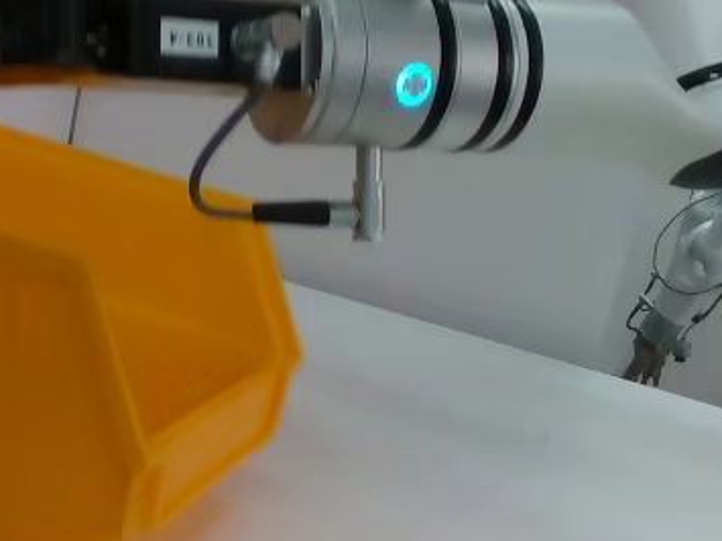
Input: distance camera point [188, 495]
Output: It's 46.2 centimeters away.
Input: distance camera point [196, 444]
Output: It's 45.6 centimeters away.
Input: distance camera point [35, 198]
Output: It's 55.5 centimeters away.
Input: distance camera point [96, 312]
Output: It's 40.9 centimeters away.
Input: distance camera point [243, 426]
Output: It's 50.2 centimeters away.
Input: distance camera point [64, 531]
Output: It's 44.0 centimeters away.
